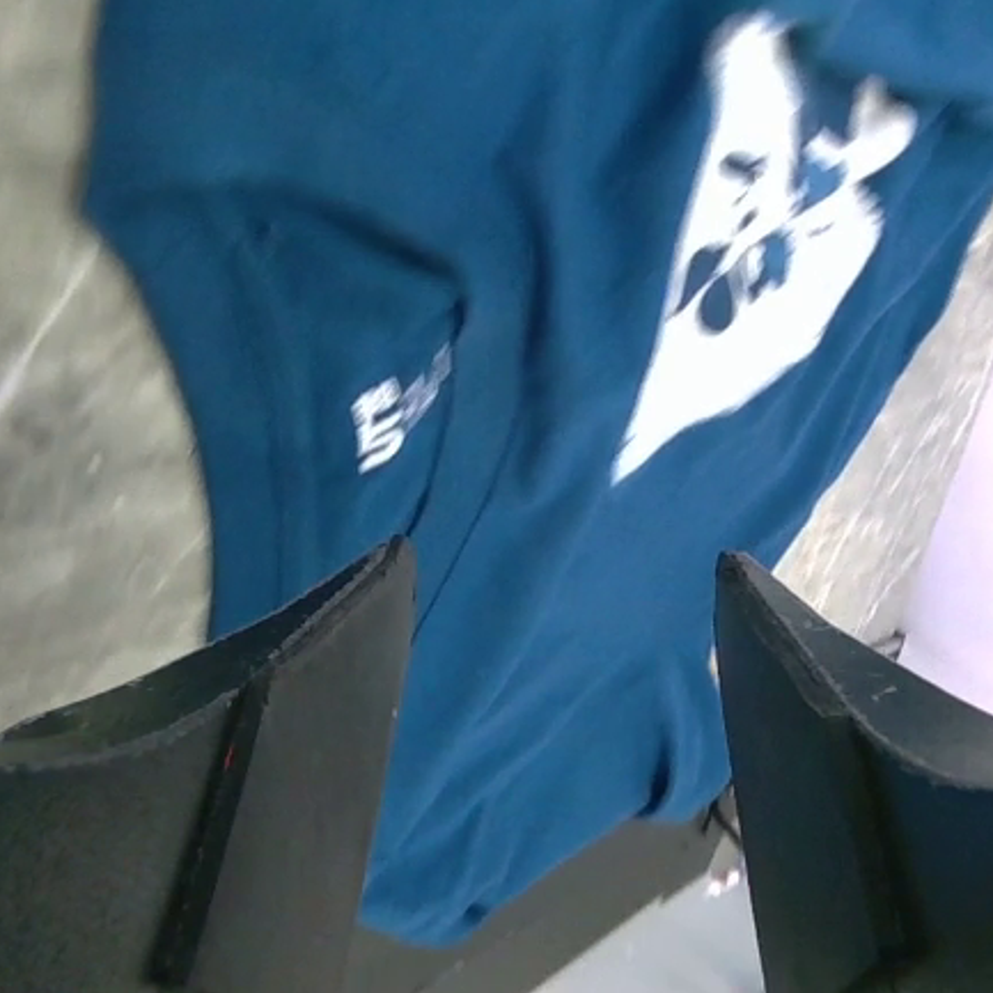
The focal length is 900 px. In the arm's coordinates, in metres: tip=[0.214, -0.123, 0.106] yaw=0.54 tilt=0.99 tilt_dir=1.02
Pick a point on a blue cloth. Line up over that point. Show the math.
Blue cloth: pixel (542, 230)
Where the gripper would land: (250, 424)
Error right in the picture: about 0.079 m
Error up in the picture: about 0.030 m
Picture right, in the arm's axes = (cos(yaw), sin(yaw)) = (cos(0.54), sin(0.54)) = (0.858, 0.514)
Picture up, in the arm's axes = (-sin(yaw), cos(yaw)) = (-0.514, 0.858)
Move = error right * picture right + error up * picture up = 0.079 * (0.858, 0.514) + 0.030 * (-0.514, 0.858) = (0.052, 0.066) m
Target = tip + move = (0.214, -0.123) + (0.052, 0.066) = (0.266, -0.057) m
Distance to move = sqrt(0.052^2 + 0.066^2) = 0.084 m
Lined up to begin with (within 0.02 m)? 0.084 >= 0.02, so no
